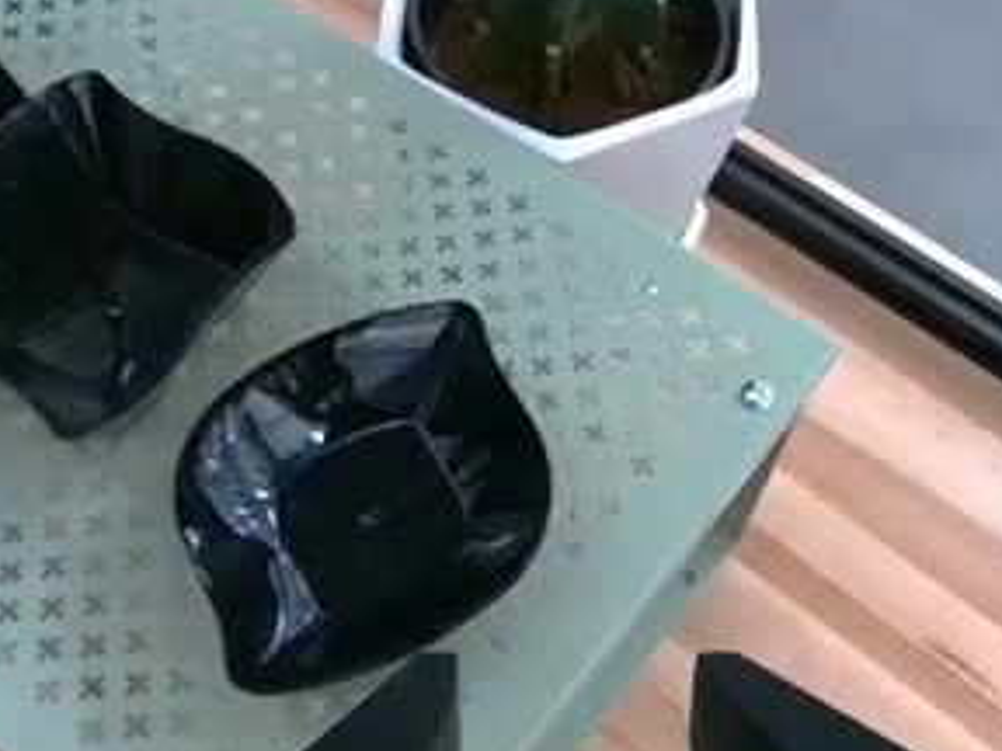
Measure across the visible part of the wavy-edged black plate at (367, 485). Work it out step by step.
True size ≈ 8.7 cm
Opposite edges: (191, 555), (536, 436)
Apparent size = √((536 - 191)² + (555 - 436)²) = 365 px
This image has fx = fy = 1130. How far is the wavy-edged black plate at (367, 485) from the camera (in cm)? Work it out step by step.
Depth = focal length × true size / apparent size = 1130 × 8.7 / 365 = 26.9 cm
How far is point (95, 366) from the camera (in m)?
0.286
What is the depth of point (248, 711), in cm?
28.0
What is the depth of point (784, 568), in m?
0.452
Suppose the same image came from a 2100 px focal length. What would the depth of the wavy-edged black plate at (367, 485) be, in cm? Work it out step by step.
Depth = focal length × true size / apparent size = 2100 × 8.7 / 365 = 50.1 cm
